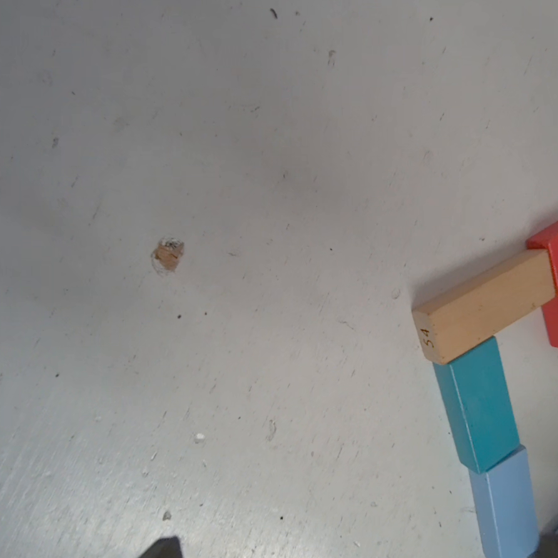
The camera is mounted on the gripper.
Once the picture is rotated 180 degrees, which would have the larger top-origin y pixel value, the teal block near (470,378) or the tan wood block near (512,289)? Answer in JSON.

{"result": "the tan wood block"}

Does the teal block near (470,378) fall inside the left half of the frame? Answer in JSON.

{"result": "no"}

If this photo were placed immediately to the right of another photo, would the teal block near (470,378) be closer to the join than to this photo's outer edge? Answer in JSON.

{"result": "no"}

